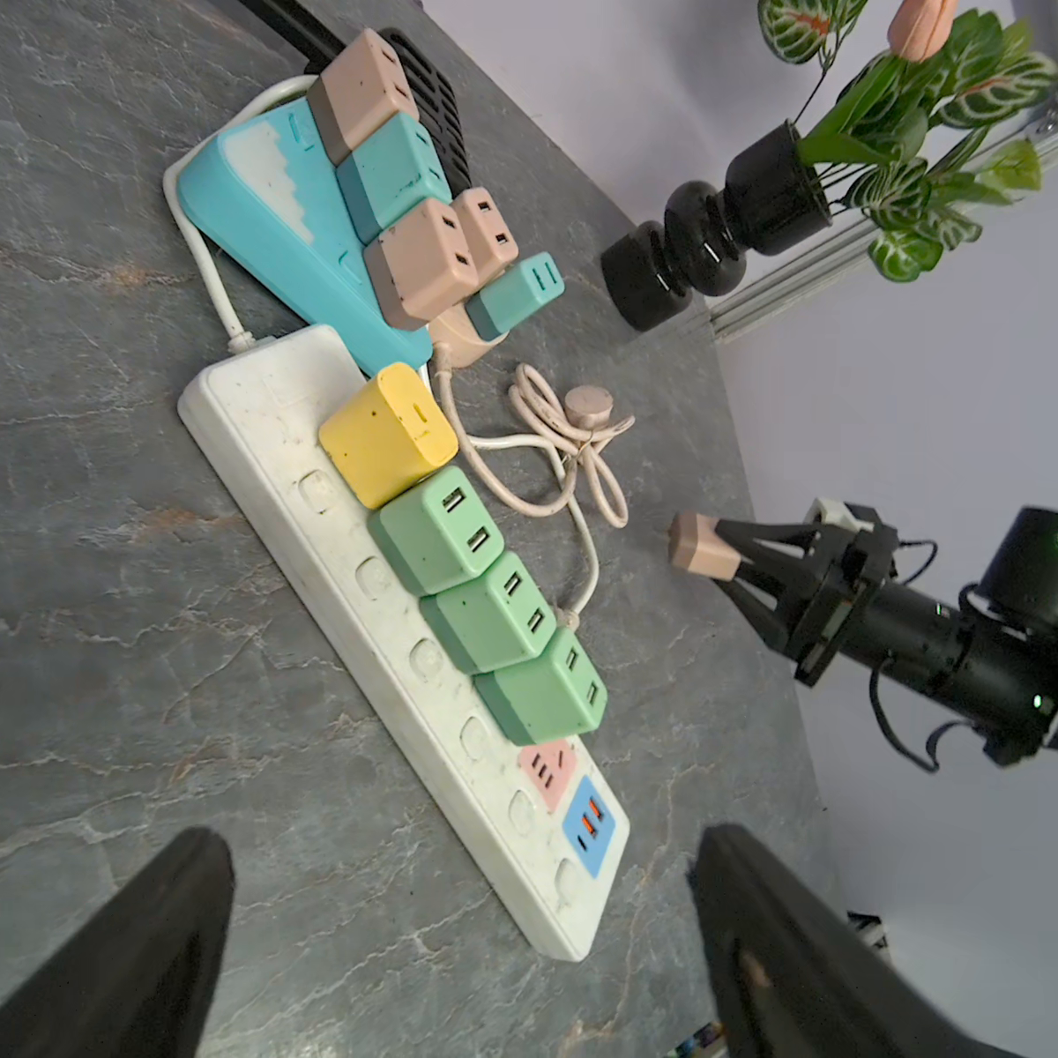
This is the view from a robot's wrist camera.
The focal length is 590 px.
Please work out how wide the yellow plug seen at (389,438) is. Report lengths in meters. Just the number.
0.048
